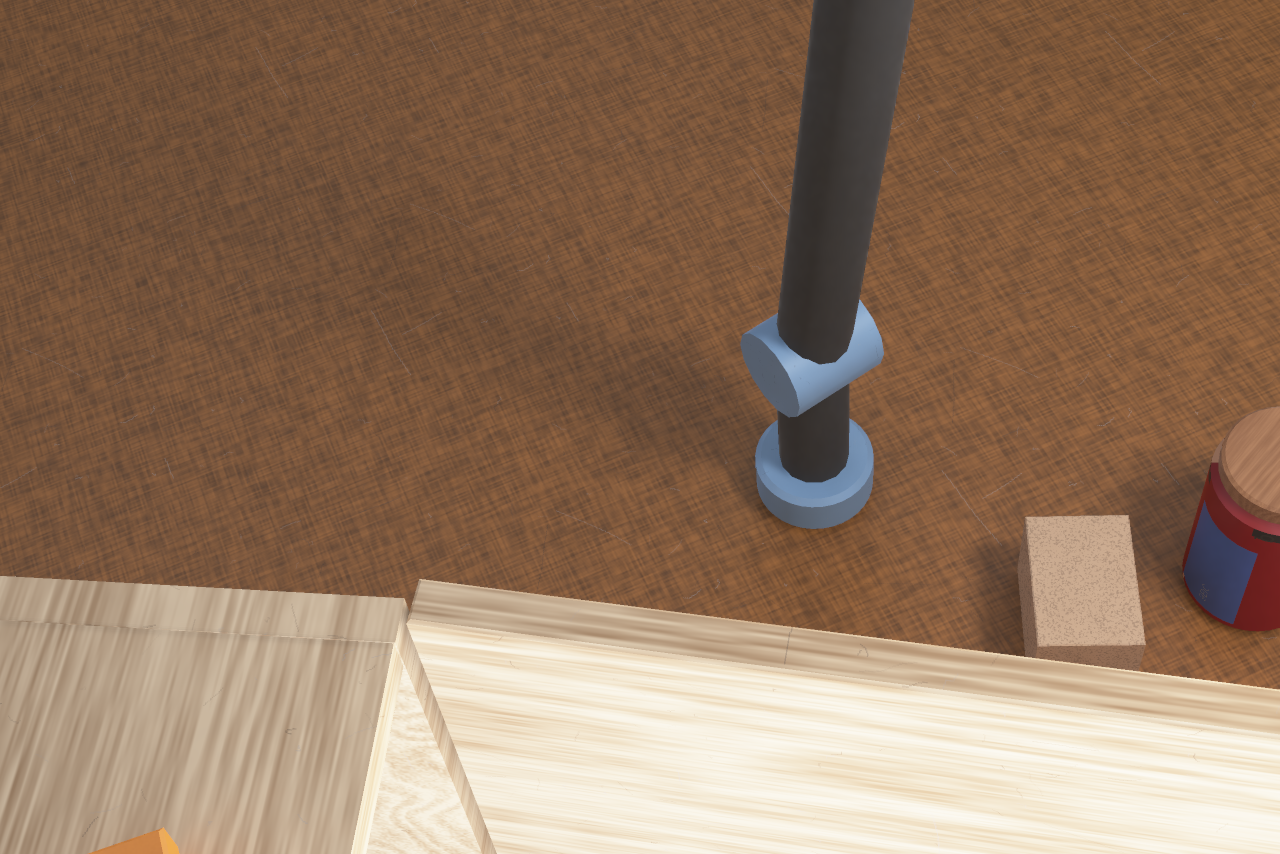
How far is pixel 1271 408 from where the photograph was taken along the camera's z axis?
3.671 ft

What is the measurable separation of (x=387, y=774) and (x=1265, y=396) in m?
0.873

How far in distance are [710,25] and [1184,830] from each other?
110.1 cm

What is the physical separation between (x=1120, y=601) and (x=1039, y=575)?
0.050m

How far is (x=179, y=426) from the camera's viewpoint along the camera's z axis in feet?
4.450

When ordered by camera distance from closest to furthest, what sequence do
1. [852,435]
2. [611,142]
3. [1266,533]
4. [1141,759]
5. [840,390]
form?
[1141,759] < [1266,533] < [840,390] < [852,435] < [611,142]

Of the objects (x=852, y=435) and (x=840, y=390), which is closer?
(x=840, y=390)

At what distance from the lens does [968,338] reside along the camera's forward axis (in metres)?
1.339

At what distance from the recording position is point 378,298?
140.7cm

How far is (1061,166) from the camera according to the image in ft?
4.661

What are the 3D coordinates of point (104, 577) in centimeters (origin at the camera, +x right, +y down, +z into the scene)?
(-36.3, 10.2, 129.0)

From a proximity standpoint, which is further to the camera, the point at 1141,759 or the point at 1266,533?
the point at 1266,533

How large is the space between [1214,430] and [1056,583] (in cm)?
20.7

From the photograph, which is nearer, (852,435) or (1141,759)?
(1141,759)

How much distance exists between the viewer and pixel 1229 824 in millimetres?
521

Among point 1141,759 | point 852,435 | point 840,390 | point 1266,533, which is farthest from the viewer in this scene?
point 852,435

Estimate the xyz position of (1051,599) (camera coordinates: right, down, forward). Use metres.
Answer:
(0.247, 0.104, 1.144)

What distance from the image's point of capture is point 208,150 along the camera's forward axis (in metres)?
1.507

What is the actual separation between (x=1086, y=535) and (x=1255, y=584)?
4.03 inches

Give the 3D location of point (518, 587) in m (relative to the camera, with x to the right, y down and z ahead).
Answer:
(-0.080, 0.106, 1.257)

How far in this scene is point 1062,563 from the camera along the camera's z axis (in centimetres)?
115.7

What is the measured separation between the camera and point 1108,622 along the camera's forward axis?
1.132 meters

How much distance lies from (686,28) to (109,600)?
109.2 cm
